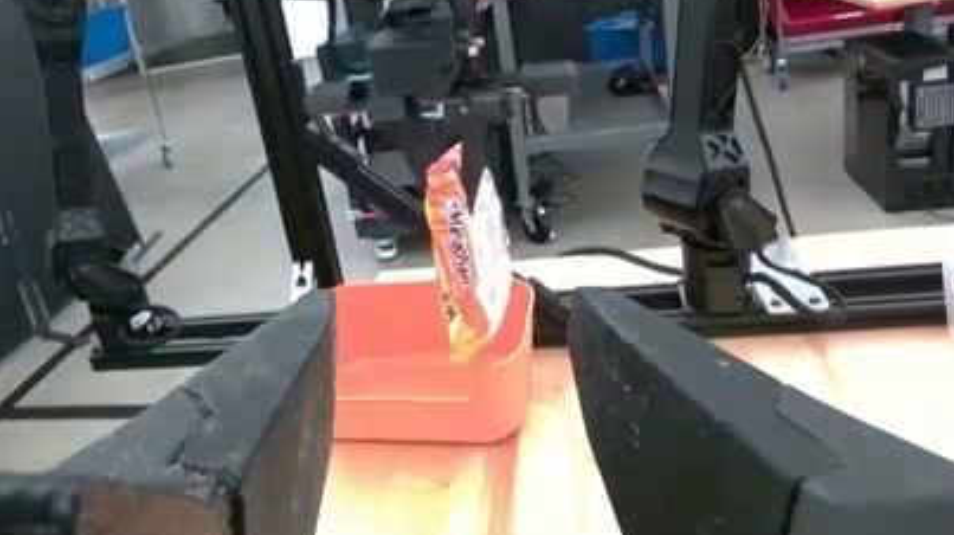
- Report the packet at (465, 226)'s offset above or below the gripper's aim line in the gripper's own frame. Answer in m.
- down: 0.142 m
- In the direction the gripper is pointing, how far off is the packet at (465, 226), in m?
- 0.357 m
